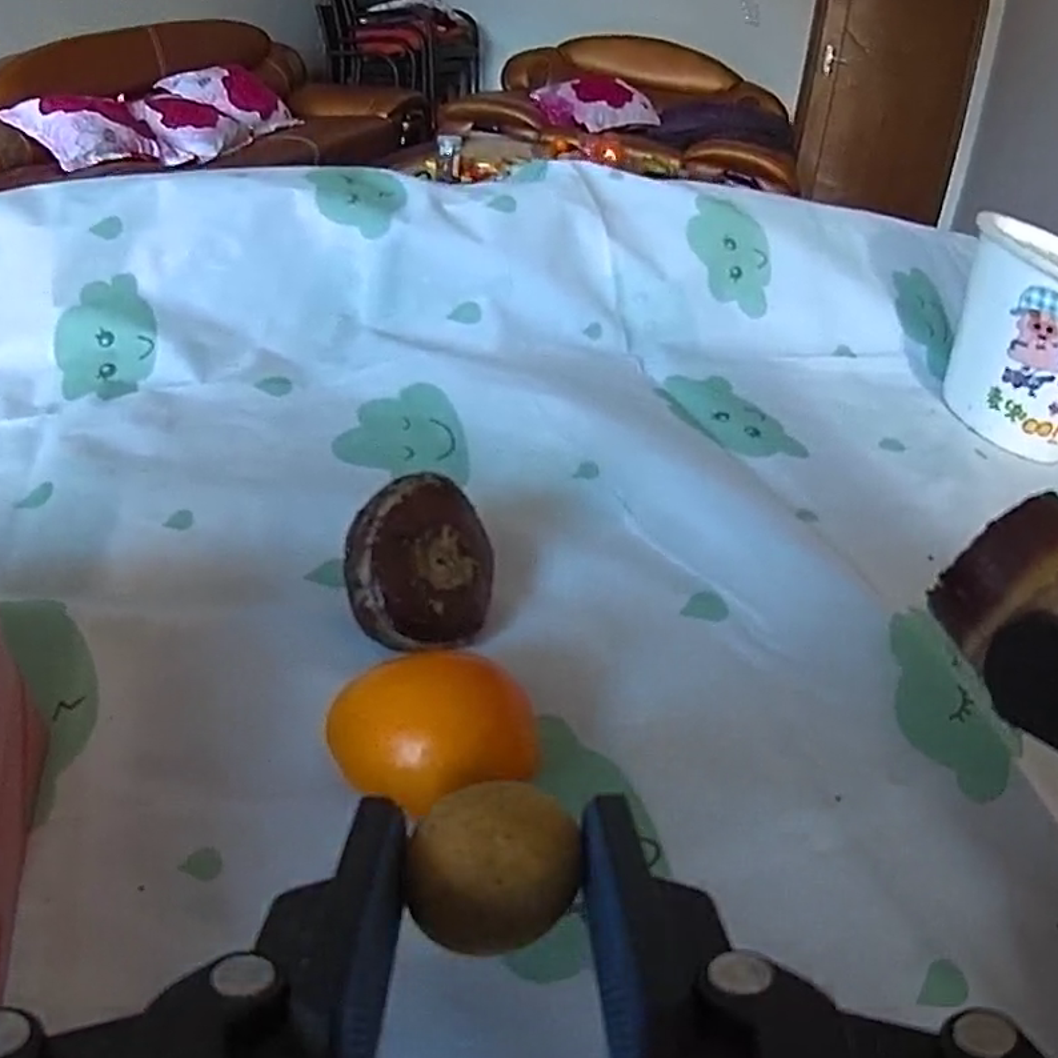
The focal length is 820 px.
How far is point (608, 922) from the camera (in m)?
0.092
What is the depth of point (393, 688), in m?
0.150
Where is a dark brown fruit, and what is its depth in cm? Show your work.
Location: (416, 542)
Opposite edges: (344, 562), (493, 562)
Apparent size = 493 − 344 = 149 px
Actual size ≈ 3.6 cm
Depth = focal length × actual size ÷ apparent size = 820 × 3.6 ÷ 149 = 19.8 cm
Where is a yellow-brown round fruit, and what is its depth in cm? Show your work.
Location: (497, 849)
Opposite edges: (492, 782), (492, 954)
Apparent size = 954 − 782 = 172 px
Actual size ≈ 2.4 cm
Depth = focal length × actual size ÷ apparent size = 820 × 2.4 ÷ 172 = 11.4 cm
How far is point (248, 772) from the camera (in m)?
0.163
